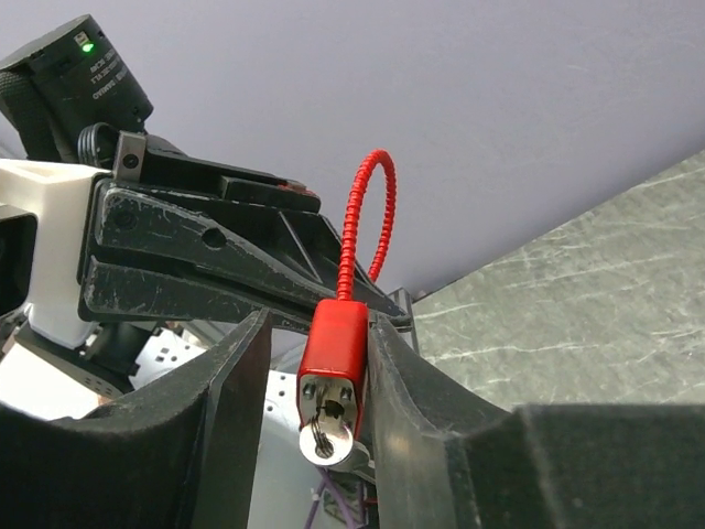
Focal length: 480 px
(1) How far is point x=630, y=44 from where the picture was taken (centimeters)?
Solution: 55.5 cm.
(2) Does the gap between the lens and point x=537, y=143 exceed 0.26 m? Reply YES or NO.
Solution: YES.
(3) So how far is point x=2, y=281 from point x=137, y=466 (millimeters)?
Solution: 158 mm.
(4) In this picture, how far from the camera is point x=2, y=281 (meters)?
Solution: 0.167 m.
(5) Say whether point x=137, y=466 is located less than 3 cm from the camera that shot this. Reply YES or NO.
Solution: NO.
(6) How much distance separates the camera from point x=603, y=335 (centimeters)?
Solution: 51.2 cm.
